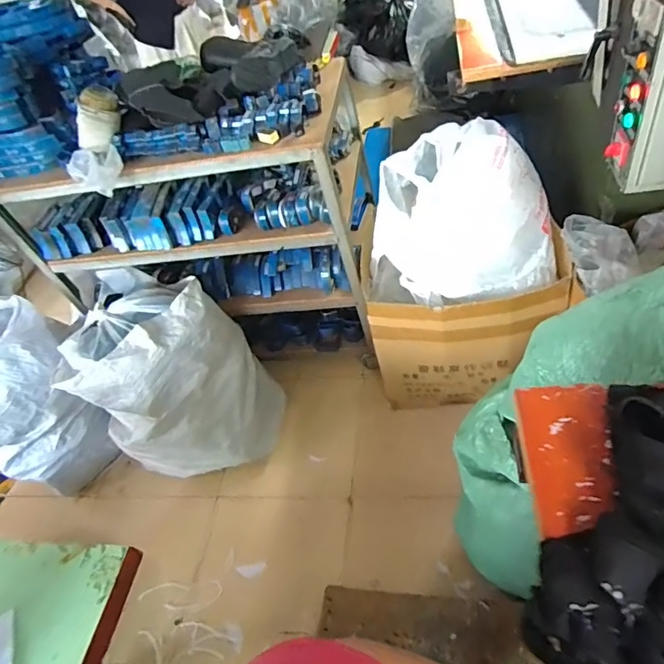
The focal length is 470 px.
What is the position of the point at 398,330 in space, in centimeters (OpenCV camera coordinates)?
(20.8, -0.7, 143.8)

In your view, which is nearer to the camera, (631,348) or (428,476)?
(631,348)

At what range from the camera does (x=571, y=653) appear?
41.0 centimetres

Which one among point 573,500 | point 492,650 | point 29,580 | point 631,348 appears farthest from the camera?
point 492,650

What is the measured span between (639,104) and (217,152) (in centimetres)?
101.6

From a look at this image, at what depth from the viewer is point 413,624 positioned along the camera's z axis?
122.9cm

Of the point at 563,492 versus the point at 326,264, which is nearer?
the point at 563,492

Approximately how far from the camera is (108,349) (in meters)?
1.502

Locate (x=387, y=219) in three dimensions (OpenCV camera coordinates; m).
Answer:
(0.180, -0.362, 1.485)

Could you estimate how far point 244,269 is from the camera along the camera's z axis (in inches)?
71.08

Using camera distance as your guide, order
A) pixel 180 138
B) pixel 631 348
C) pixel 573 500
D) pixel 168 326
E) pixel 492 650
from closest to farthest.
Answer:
1. pixel 573 500
2. pixel 631 348
3. pixel 492 650
4. pixel 180 138
5. pixel 168 326

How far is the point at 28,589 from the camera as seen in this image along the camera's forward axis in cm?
91.7

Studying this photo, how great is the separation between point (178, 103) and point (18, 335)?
0.893m

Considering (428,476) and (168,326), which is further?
(428,476)

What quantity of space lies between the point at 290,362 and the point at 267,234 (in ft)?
1.982

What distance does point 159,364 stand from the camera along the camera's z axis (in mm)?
1527

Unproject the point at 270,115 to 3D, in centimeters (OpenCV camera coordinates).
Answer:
(-16.6, -60.4, 130.4)

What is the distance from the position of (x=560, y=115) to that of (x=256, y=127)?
1.167m

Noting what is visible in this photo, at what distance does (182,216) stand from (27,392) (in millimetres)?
748

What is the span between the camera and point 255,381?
5.765 ft

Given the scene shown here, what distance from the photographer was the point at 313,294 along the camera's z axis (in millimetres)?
1765

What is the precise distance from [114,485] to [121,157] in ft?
3.690

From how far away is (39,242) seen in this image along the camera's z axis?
5.337 ft
